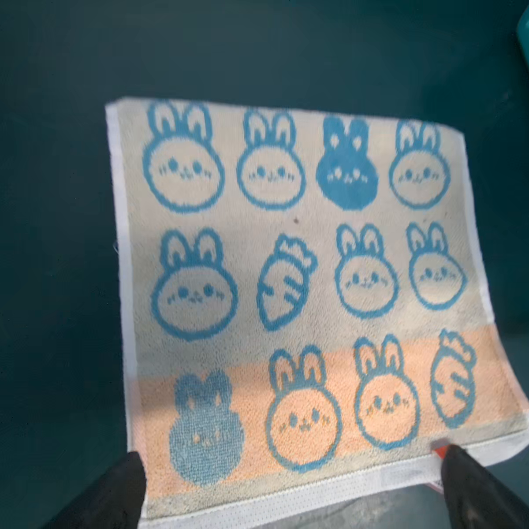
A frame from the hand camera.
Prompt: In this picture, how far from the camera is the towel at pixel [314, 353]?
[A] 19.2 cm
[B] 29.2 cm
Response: A

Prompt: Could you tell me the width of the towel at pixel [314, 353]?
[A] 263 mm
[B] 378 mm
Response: A

